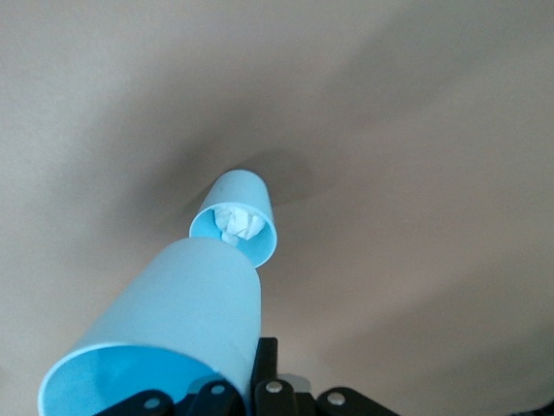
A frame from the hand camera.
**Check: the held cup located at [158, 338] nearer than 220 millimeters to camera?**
Yep.

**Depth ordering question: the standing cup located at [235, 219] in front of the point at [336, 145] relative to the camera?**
Yep.

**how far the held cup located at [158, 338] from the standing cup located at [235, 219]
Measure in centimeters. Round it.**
They're about 19 centimeters apart.

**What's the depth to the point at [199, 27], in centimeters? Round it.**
It's roughly 32 centimeters from the lens.

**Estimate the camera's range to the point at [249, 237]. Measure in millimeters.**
Looks like 323 millimeters.

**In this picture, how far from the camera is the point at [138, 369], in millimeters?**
Close to 181 millimeters.

